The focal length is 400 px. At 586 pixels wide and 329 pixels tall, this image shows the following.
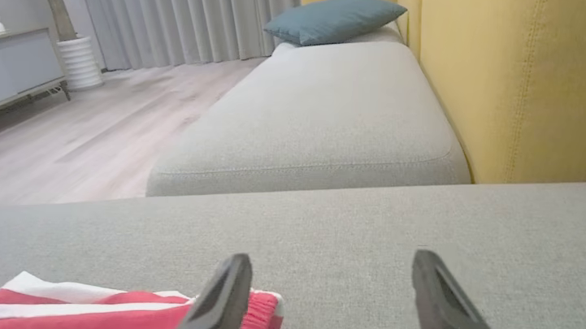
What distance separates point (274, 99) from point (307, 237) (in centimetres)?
58.3

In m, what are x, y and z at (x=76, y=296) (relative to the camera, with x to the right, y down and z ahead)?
(-0.159, 0.097, 0.295)

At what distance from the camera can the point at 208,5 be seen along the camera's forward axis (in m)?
3.763

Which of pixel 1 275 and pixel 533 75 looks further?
pixel 533 75

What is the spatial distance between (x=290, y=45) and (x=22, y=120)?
1.944 m

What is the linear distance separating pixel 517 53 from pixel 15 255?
0.621 metres

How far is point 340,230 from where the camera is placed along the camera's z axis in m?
0.370

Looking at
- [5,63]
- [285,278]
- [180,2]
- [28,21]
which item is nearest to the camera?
[285,278]

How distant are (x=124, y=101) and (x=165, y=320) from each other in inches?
113.38

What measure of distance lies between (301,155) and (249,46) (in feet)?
11.122

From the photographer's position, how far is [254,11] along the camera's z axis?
3741 mm

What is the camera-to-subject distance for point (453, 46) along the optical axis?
854 millimetres

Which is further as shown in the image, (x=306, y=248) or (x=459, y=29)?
(x=459, y=29)

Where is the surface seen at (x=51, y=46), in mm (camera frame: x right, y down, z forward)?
(-1635, -786, 2999)

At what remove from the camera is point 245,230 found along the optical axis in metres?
0.396

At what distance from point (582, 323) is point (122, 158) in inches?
71.79

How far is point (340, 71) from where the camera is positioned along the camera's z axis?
1102mm

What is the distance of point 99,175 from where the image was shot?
65.80 inches

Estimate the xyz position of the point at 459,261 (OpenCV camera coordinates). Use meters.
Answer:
(0.133, 0.076, 0.303)

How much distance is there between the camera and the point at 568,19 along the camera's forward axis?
1.502 feet

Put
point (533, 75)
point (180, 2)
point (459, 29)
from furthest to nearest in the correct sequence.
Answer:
point (180, 2) → point (459, 29) → point (533, 75)

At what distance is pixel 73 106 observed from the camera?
2913 mm

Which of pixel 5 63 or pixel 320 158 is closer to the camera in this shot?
pixel 320 158
